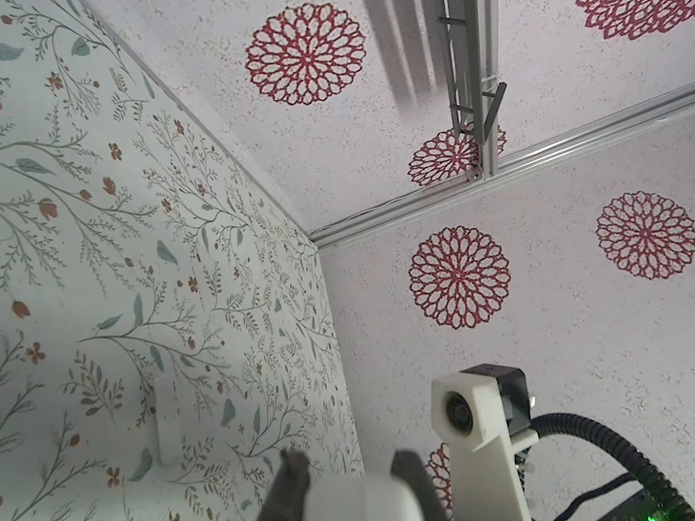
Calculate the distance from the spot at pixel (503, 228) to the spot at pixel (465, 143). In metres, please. 0.194 metres
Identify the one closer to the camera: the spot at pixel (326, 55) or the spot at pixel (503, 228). the spot at pixel (326, 55)
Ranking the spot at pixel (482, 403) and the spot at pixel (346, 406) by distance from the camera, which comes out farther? the spot at pixel (346, 406)
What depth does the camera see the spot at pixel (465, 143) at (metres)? 0.886 metres
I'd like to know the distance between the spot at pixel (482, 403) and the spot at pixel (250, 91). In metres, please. 0.550 metres
